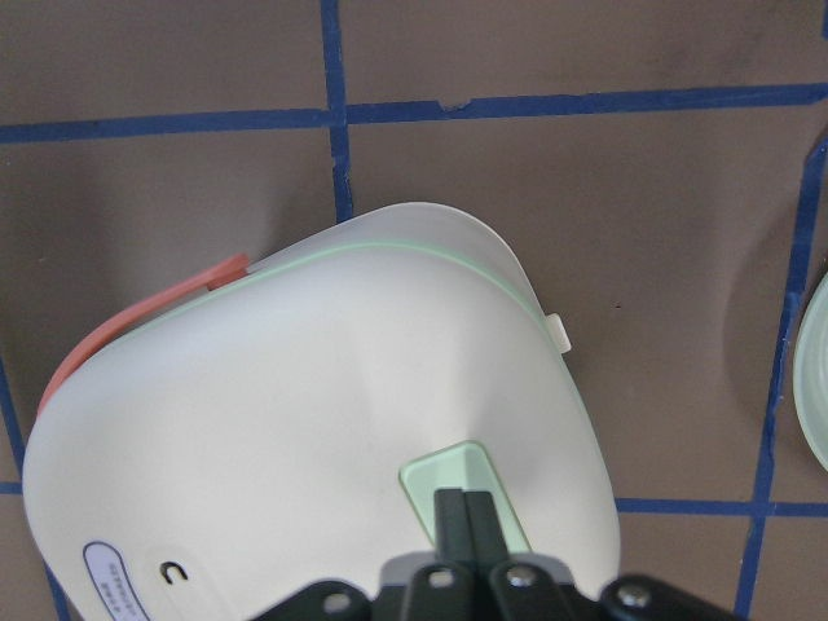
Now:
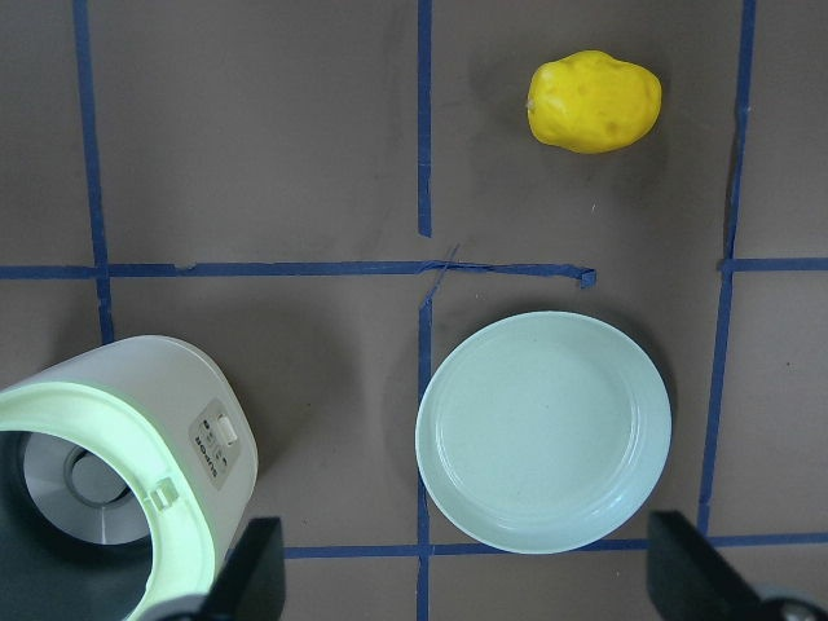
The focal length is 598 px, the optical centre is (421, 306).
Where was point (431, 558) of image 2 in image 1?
[769, 519]
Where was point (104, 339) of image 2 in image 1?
[340, 214]
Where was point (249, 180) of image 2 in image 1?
out of view
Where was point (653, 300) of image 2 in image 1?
out of view
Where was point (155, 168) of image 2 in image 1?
out of view
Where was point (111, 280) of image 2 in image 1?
[350, 128]
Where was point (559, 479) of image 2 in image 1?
out of view
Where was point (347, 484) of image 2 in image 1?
[662, 417]
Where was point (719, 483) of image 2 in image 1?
out of view
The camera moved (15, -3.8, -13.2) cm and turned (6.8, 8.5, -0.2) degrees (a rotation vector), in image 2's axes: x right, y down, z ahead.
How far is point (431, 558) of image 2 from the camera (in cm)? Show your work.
Same point in image 1: (769, 519)
Lens distortion: small
Without the rotation = (769, 519) rotated by (-6.8, -8.5, 0.2) degrees = (672, 585)
Parallax in x = 672 - 431 = 241 px
Pixels from centre = 672 - 421 = 251 px
Depth = (focal length * move right - pixels from centre * move ahead) / parallax = (598 * 15 - 251 * (-13.2)) / 241 = (8970 - (-3313.2)) / 241 = 12283.2 / 241 = 51.0 cm
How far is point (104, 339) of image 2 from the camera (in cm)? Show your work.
Same point in image 1: (340, 214)
Lens distortion: small
Without the rotation = (340, 214) rotated by (-6.8, -8.5, 0.2) degrees = (249, 284)
Parallax in x = 249 - 104 = 145 px
Pixels from centre = 249 - 421 = -172 px
Depth = (focal length * move right - pixels from centre * move ahead) / parallax = (598 * 15 - (-172) * (-13.2)) / 145 = (8970 - 2270.4) / 145 = 6699.6 / 145 = 46.2 cm
